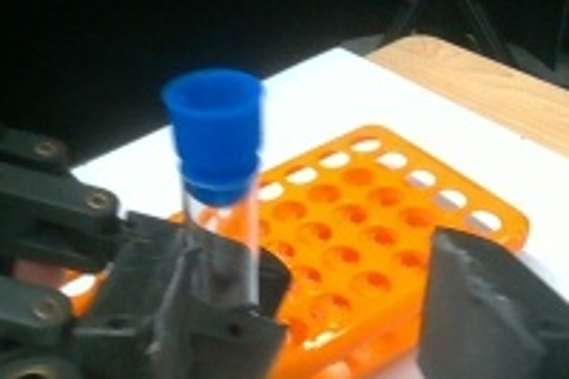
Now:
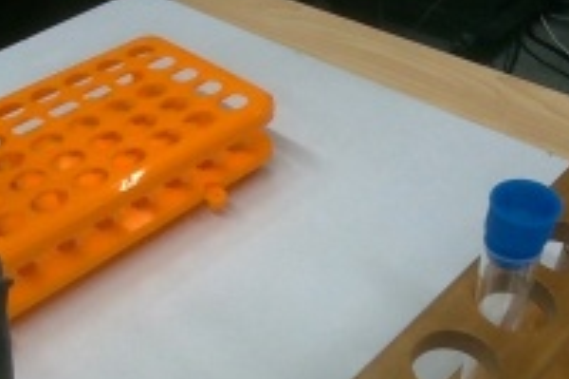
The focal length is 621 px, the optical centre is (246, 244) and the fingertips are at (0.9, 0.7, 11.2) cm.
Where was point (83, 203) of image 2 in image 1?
[332, 341]
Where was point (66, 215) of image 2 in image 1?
[316, 353]
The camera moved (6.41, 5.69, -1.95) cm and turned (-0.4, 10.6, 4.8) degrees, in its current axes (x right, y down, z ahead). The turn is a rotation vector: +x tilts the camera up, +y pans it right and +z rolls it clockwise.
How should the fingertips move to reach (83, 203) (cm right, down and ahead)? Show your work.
Match in image 1: (332, 341)
Lens distortion: small
With the camera's turn undone = (332, 341) rotated by (0.4, -10.6, -4.8) degrees = (224, 333)
Shift in x = 224 - 83 = 141 px
Pixels from centre = 224 - 246 = -22 px
Depth = (focal length × move right - pixels from centre × move ahead) / shift = (621 × 6.41 - (-22) × (-1.95)) / 141 = (3980.61 - 42.9) / 141 = 3937.71 / 141 = 27.9 cm
Right of the camera = (x - centre x) × depth / focal length = (83 - 246) × 27.9 / 621 = -7.3 cm
Down from the camera = (y - centre y) × depth / focal length = (203 - 244) × 27.9 / 621 = -1.8 cm
From the fingertips = (right, down, depth) - fingertips = (-7.3, -1.8, 27.9) - (0.9, 0.7, 11.2) = (-8.2, -2.5, 16.7) cm
Between the fingers? no
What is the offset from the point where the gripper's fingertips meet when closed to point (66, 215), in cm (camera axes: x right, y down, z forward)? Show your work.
Match in image 1: (316, 353)
Lens distortion: small
With the camera's turn undone = (316, 353) rotated by (0.4, -10.6, -4.8) degrees = (210, 347)
Shift in x = 210 - 66 = 144 px
Pixels from centre = 210 - 246 = -36 px
Depth = (focal length × move right - pixels from centre × move ahead) / shift = (621 × 6.41 - (-36) × (-1.95)) / 144 = (3980.61 - 70.2) / 144 = 3910.41 / 144 = 27.2 cm
Right of the camera = (x - centre x) × depth / focal length = (66 - 246) × 27.2 / 621 = -7.9 cm
Down from the camera = (y - centre y) × depth / focal length = (215 - 244) × 27.2 / 621 = -1.3 cm
From the fingertips = (right, down, depth) - fingertips = (-7.9, -1.3, 27.2) - (0.9, 0.7, 11.2) = (-8.8, -2.0, 16.0) cm
Between the fingers? no
